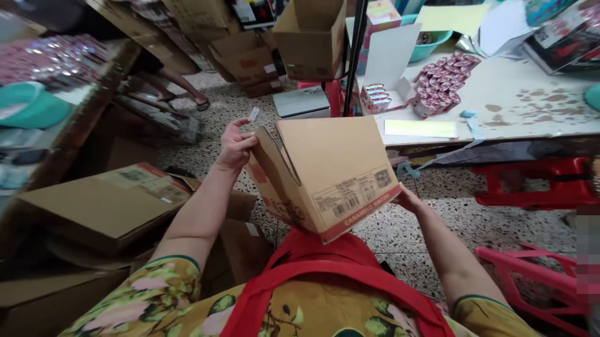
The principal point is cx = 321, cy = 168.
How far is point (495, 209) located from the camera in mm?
1103

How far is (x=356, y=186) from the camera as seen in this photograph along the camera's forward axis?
0.344m

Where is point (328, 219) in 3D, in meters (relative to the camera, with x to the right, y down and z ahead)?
(0.013, 0.133, 0.286)

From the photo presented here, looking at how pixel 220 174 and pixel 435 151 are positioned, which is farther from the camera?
pixel 435 151

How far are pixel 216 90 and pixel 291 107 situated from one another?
1346 millimetres

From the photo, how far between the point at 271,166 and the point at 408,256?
1328 millimetres

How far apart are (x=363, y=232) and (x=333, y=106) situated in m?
1.372

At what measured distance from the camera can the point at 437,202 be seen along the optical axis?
116.3 centimetres

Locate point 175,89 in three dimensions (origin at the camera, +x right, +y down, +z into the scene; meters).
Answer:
(-1.504, -1.070, 1.509)

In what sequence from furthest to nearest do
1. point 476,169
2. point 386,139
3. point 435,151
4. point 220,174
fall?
point 476,169, point 435,151, point 386,139, point 220,174

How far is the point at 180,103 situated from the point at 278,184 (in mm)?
2140

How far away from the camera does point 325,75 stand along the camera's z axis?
918mm

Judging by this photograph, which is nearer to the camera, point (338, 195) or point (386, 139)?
point (338, 195)

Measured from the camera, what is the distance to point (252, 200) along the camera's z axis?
116.9cm

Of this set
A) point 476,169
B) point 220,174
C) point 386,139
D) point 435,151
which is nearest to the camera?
point 220,174

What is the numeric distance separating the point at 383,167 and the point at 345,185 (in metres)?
0.165

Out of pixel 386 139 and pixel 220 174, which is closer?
pixel 220 174

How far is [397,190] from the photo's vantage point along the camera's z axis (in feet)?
1.463

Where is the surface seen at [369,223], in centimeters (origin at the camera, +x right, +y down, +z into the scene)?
(36.3, 55.8, 113.0)

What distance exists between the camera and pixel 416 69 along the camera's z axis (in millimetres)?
761

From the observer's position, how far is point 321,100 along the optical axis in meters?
0.888

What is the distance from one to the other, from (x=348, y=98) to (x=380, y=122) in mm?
472

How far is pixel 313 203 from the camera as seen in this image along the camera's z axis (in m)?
0.273
